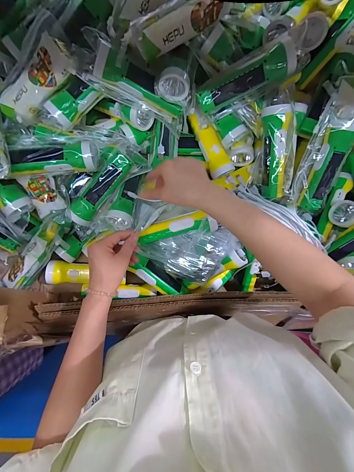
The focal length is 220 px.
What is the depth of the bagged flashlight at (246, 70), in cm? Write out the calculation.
Opposite edges: (198, 102), (296, 52)
Real size ≈ 20.1 cm
Size in the image = √((296 - 198)² + (102 - 52)²) = 110 px
Depth = focal length × real size / size in the image = 220 × 20.1 / 110 = 40.2 cm
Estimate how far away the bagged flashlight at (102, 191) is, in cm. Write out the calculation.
Opposite edges: (125, 155), (73, 222)
Real size ≈ 17.3 cm
Size in the image = √((125 - 73)² + (222 - 155)²) = 85 px
Depth = focal length × real size / size in the image = 220 × 17.3 / 85 = 44.8 cm
